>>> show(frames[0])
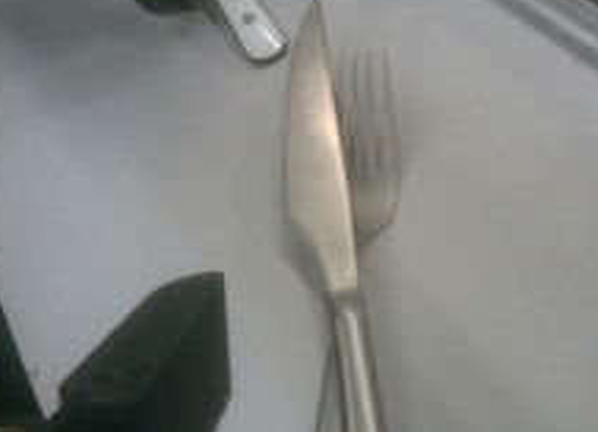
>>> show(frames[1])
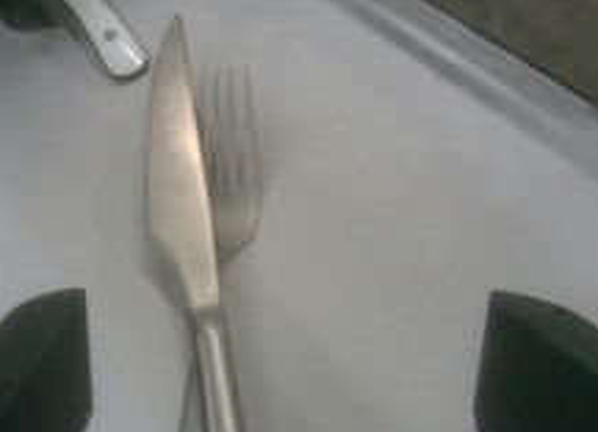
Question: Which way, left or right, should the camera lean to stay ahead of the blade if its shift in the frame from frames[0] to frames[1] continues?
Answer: Left

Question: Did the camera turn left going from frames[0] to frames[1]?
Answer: No

